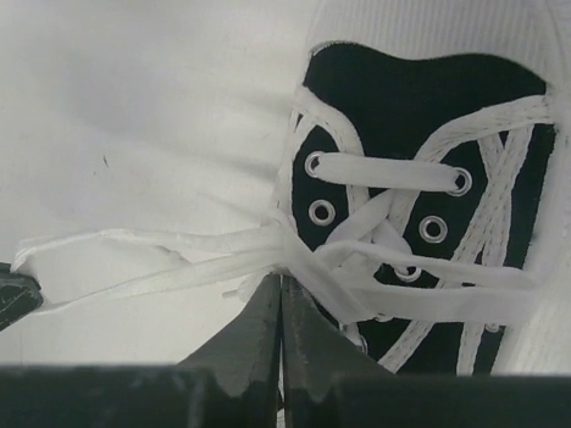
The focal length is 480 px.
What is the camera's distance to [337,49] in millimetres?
154

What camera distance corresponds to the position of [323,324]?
0.326 ft

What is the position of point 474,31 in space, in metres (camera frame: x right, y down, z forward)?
(0.052, -0.051, 0.133)

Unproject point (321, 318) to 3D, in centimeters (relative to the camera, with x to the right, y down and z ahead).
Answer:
(0.8, 2.3, 10.3)

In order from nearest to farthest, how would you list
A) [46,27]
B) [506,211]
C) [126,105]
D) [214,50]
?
[506,211] < [214,50] < [126,105] < [46,27]

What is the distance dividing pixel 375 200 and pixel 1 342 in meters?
0.381

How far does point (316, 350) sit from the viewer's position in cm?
8.6

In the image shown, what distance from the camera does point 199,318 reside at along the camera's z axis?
26.2 cm

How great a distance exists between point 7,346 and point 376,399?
0.440 m

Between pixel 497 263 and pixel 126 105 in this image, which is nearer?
pixel 497 263

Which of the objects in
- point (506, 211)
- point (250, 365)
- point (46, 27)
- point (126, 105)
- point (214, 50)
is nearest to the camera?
point (250, 365)

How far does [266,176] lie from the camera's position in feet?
0.735

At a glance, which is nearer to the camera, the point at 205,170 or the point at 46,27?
the point at 205,170

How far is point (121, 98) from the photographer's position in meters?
0.268

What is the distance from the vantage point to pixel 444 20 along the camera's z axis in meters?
0.137

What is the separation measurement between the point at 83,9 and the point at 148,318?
18.4 cm

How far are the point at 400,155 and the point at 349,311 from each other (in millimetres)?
49

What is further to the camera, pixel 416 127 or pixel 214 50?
pixel 214 50

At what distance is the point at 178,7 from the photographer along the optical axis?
237 millimetres

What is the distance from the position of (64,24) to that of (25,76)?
54mm

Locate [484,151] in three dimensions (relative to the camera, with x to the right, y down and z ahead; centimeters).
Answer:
(5.5, -1.7, 13.2)

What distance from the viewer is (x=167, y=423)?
3.1 centimetres

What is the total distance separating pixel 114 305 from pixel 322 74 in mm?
216
